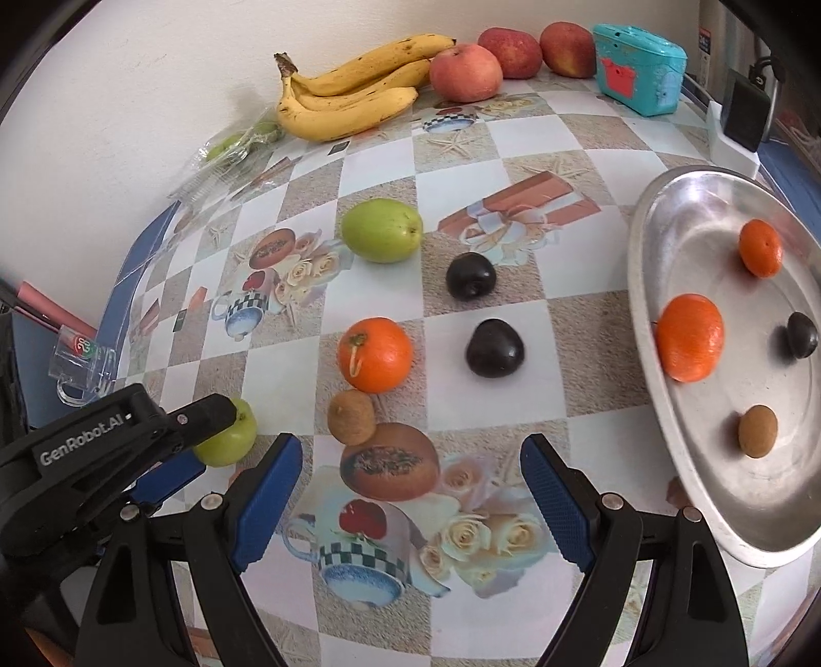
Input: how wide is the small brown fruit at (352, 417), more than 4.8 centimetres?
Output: no
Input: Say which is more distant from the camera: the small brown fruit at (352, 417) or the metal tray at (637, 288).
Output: the small brown fruit
